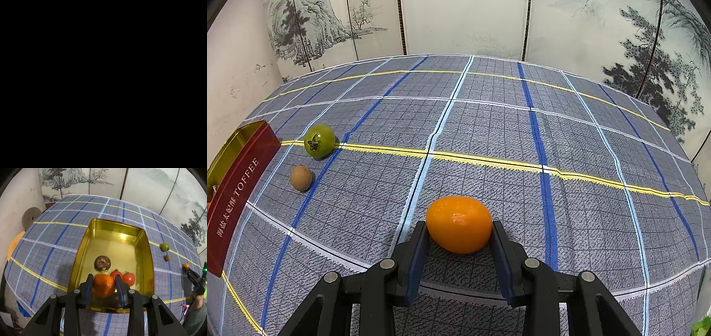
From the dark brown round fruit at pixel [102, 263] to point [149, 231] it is 10.9in.
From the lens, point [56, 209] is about 13.0in away.
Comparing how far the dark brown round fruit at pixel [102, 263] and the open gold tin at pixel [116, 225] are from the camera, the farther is the open gold tin.
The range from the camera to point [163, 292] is 7.0in.
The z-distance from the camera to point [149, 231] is 12.0in.
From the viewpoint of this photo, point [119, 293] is 3.2in away.
